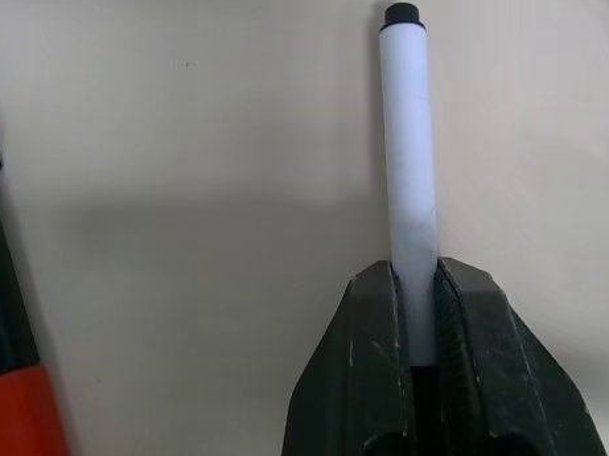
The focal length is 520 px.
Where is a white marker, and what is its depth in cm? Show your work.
Pixel: (403, 50)
Endpoints: (401, 4), (420, 365)
Apparent size = sqrt((420 - 401)**2 + (365 - 4)**2) = 361 px
Actual size ~ 6.9 cm
Distance = focal length * actual size / apparent size = 520 * 6.9 / 361 = 9.9 cm
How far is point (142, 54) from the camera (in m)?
0.109
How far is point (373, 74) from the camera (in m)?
0.109
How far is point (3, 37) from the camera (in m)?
0.109
